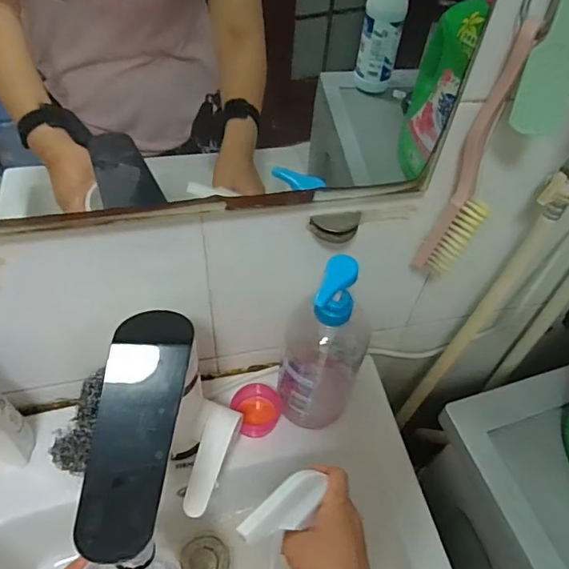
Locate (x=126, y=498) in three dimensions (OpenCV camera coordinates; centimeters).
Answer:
(-10.3, 14.0, 32.9)

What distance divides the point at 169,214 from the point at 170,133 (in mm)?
612

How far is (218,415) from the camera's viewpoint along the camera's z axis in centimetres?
50.3

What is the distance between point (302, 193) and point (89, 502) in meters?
0.271

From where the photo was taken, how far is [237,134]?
0.675m

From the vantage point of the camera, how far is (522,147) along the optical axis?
0.432 meters

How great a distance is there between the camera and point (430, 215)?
0.467 metres

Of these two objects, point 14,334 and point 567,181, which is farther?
point 14,334

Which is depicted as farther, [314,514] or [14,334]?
[14,334]

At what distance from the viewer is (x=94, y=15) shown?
70.9 centimetres

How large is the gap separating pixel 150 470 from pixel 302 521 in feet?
0.467

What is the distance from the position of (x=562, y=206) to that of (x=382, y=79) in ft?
1.744

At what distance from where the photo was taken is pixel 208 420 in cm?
49.9

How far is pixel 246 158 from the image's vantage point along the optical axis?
2.217ft

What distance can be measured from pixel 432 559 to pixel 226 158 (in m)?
0.532

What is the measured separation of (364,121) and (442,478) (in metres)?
0.637

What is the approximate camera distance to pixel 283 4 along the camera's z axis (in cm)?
155.3

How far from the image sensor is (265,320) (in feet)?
1.870

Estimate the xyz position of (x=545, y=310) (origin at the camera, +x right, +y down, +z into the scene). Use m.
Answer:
(0.359, 0.035, 0.656)

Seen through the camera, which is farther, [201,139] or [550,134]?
[201,139]

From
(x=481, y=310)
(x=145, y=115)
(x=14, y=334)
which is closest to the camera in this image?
(x=14, y=334)

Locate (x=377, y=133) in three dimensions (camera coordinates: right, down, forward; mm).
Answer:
(177, -287, 918)

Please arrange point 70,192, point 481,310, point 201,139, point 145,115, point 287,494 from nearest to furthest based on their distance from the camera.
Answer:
point 287,494 < point 481,310 < point 70,192 < point 201,139 < point 145,115
